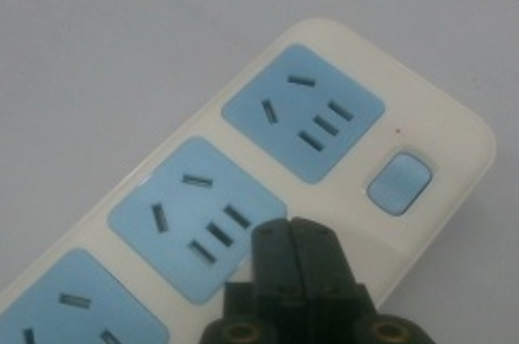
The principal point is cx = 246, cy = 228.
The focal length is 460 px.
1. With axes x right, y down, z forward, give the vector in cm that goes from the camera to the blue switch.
(4.0, -1.2, 12.1)
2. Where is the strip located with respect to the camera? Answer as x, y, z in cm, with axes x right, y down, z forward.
(-3.1, 1.5, 11.0)
